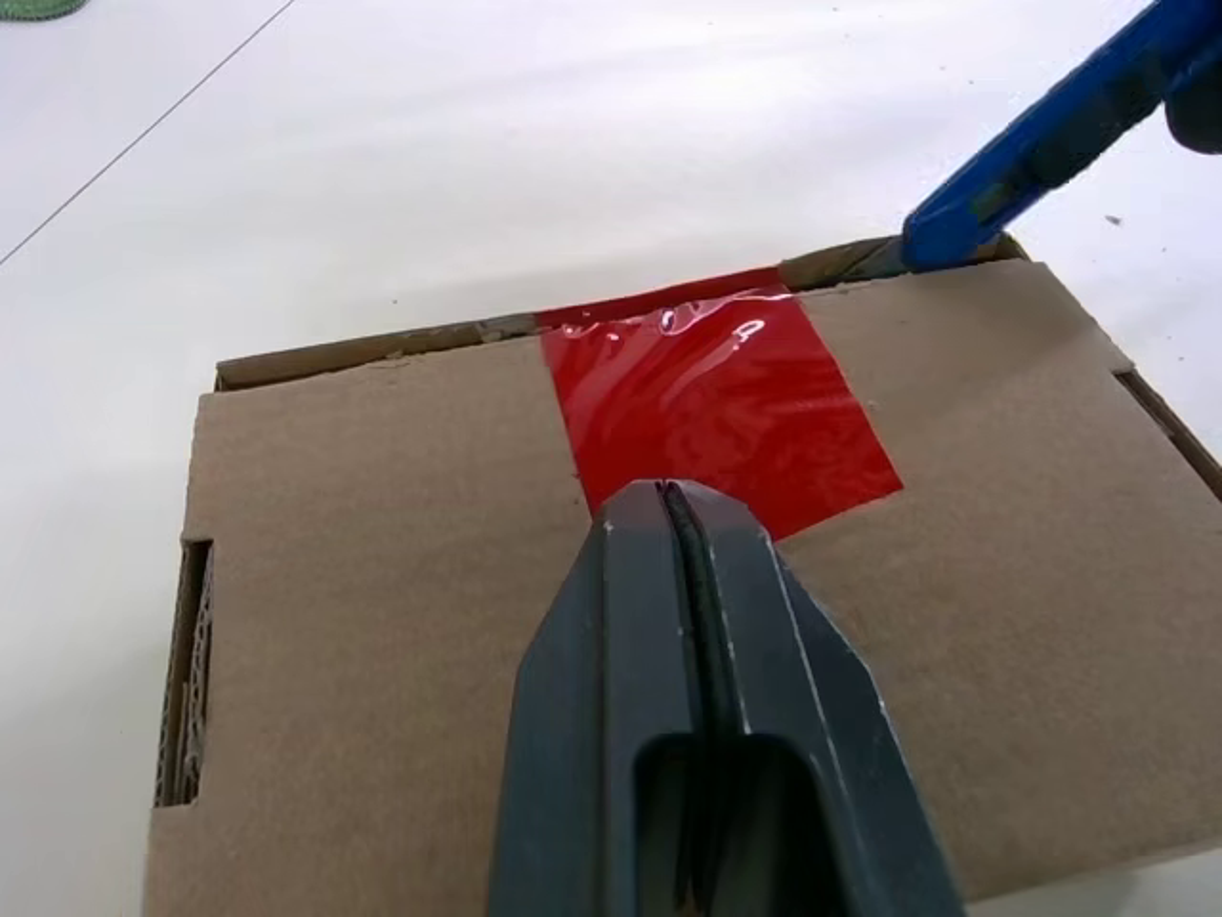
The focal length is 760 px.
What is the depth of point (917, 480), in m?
0.11
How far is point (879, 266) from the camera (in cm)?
15.3
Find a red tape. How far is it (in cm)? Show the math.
Location: (716, 400)
Opposite edges: (572, 448), (854, 397)
Apparent span = sqrt((854 - 572)**2 + (448 - 397)**2) = 287 px
Actual span ~ 4.7 cm
Distance = focal length * actual span / apparent span = 760 * 4.7 / 287 = 12.4 cm
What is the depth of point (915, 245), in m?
0.15
